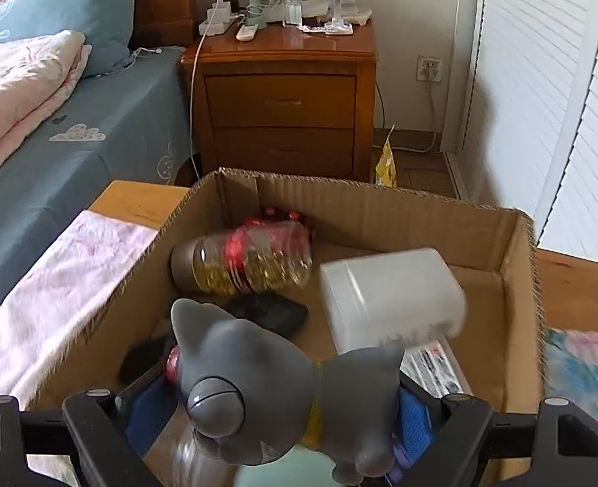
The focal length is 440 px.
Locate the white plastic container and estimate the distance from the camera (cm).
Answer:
[392,302], 26.7 cm

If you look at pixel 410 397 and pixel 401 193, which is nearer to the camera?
pixel 410 397

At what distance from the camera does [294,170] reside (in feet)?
4.00

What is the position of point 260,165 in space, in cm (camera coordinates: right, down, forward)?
(-10.3, -21.3, 122.2)

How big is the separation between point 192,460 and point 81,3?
1.16 m

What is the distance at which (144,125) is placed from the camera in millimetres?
909

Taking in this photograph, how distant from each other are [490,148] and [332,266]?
1014mm

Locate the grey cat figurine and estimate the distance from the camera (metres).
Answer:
(289, 399), 0.110 metres

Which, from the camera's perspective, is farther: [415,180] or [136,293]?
[415,180]

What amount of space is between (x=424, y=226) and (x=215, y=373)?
0.26 meters

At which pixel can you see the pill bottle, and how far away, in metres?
(244, 260), 0.288 metres

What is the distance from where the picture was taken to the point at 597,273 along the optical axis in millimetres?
352

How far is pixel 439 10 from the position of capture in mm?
1218

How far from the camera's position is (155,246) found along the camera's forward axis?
0.29 metres

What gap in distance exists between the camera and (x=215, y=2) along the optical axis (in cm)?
110.0

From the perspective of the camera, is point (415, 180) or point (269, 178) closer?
point (269, 178)

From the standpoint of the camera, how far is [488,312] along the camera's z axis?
0.31 meters

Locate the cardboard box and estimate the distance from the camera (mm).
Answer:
(519, 290), 280 mm

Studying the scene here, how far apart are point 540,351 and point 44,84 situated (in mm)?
1016

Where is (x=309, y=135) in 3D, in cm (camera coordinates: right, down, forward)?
(2.7, -27.8, 114.1)

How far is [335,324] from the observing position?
0.29 m
